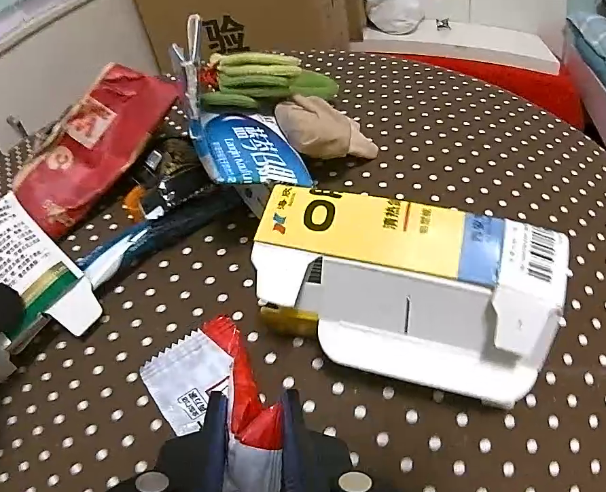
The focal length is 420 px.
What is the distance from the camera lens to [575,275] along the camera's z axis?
0.152 metres

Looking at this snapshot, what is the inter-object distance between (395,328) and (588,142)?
0.671ft

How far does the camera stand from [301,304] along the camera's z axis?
5.04 inches

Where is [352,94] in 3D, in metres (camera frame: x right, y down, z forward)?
(0.035, -0.103, 0.271)

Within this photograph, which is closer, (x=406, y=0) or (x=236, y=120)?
(x=236, y=120)

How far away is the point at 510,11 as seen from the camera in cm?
122.0

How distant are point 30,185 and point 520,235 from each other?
0.235 meters

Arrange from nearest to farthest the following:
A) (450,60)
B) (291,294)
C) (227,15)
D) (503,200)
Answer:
(291,294) < (503,200) < (227,15) < (450,60)

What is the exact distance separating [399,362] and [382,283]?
0.025 m

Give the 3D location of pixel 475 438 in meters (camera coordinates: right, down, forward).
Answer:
(0.056, 0.058, 0.114)

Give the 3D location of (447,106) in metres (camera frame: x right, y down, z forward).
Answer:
(0.094, -0.091, 0.250)

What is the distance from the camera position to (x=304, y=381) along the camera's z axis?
0.136m

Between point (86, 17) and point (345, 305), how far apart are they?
955 mm

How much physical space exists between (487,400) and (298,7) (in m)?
0.919

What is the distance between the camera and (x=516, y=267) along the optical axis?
0.105m

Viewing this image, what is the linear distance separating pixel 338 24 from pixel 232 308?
1030mm

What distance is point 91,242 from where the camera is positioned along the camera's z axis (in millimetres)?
201

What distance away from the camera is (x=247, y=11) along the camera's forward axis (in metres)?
0.846

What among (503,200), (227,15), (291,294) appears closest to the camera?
(291,294)

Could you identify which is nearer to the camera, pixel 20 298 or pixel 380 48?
pixel 20 298

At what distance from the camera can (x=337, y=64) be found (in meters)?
0.313

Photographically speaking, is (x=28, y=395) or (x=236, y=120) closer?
(x=28, y=395)

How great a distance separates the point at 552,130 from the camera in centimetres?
22.5
